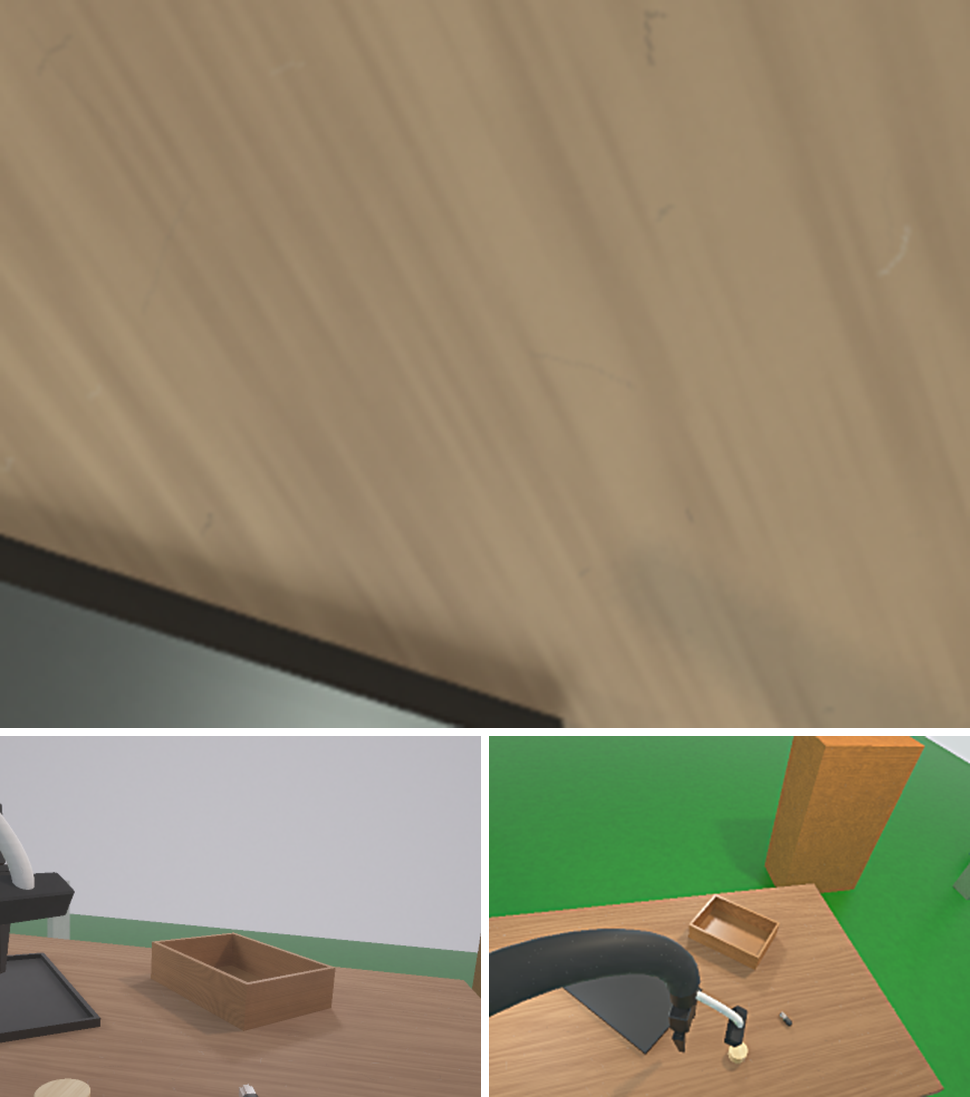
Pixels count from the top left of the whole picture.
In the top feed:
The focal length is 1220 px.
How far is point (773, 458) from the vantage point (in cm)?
19.5

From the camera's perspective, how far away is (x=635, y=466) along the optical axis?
195 mm

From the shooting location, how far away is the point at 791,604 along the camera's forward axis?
21.1cm

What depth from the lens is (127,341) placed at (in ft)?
0.586

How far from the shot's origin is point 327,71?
6.27 inches
